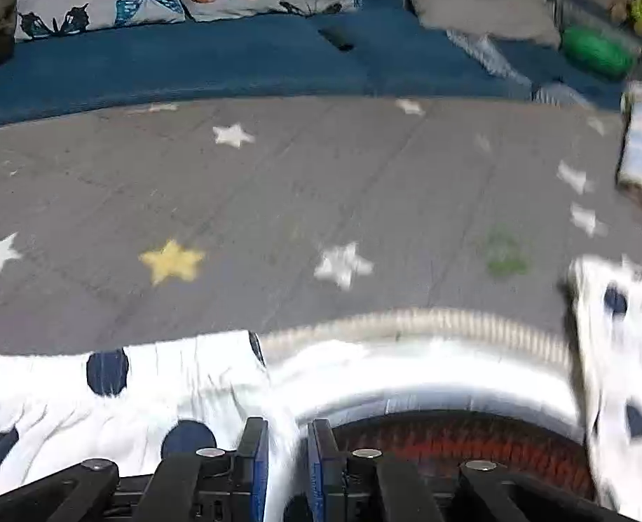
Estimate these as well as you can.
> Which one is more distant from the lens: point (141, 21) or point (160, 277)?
That would be point (141, 21).
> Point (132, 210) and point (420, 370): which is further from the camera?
I'd go with point (132, 210).
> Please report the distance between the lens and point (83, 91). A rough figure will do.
About 94 centimeters from the camera.
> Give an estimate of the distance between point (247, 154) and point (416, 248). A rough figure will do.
Around 10 centimeters.
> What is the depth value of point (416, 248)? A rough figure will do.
Roughly 24 centimeters from the viewpoint.
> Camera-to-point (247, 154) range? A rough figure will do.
Depth: 27 centimeters.
